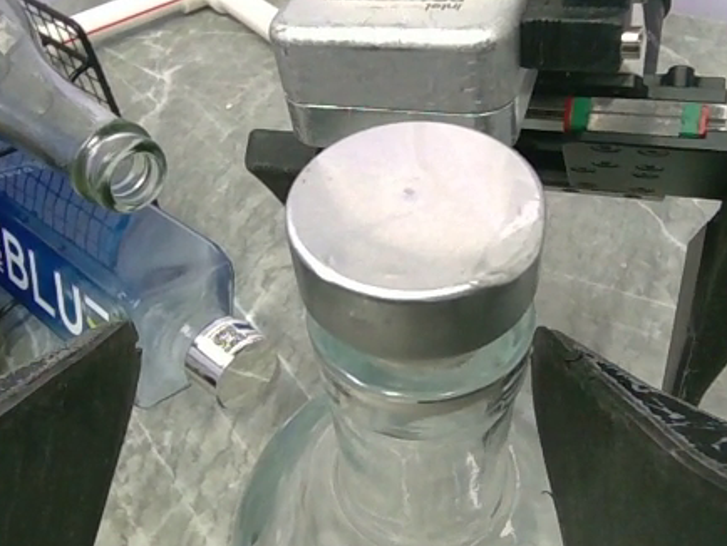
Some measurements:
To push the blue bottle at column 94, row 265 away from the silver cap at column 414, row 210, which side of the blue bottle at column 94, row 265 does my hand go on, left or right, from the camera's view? Right
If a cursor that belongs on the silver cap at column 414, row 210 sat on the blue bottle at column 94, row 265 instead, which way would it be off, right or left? Left
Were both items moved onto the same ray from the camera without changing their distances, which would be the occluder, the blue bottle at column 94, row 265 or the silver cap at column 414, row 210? The silver cap
